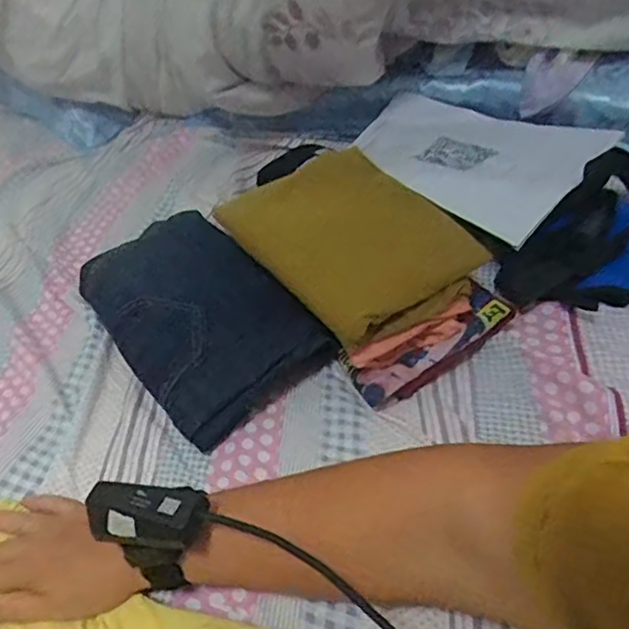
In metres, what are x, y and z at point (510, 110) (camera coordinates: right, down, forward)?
(0.216, -0.225, 0.689)

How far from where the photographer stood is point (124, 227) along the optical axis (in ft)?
2.554

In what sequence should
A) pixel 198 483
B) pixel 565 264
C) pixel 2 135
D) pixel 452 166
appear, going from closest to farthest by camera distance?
1. pixel 198 483
2. pixel 565 264
3. pixel 452 166
4. pixel 2 135

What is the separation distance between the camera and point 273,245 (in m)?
0.544

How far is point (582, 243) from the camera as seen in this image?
1.871 feet

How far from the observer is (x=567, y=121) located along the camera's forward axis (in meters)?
0.651

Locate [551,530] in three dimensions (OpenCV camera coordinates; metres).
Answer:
(0.107, 0.098, 0.282)

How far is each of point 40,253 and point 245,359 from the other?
0.358m

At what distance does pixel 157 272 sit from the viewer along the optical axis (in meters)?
0.622

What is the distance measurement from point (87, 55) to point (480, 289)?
63.4cm

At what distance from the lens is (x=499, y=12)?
60.1cm

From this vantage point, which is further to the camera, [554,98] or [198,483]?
[554,98]

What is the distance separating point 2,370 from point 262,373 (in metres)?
0.277

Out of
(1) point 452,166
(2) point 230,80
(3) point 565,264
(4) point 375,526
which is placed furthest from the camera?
(2) point 230,80

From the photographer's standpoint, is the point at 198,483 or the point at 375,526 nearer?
the point at 375,526

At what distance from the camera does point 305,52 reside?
67.0 cm

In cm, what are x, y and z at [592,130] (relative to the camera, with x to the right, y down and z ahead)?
(27.6, -18.3, 62.1)

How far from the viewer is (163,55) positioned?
81.9 centimetres

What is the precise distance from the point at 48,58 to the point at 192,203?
30.3cm

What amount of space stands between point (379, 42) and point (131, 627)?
1.953 ft

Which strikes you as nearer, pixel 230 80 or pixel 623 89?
pixel 623 89

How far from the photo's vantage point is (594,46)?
0.590m

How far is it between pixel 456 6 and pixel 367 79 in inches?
5.35
